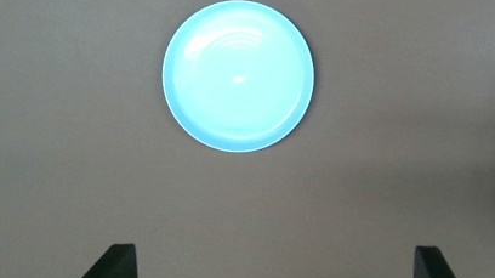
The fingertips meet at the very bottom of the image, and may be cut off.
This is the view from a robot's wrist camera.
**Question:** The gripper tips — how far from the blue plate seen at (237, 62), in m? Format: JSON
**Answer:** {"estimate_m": 0.439}

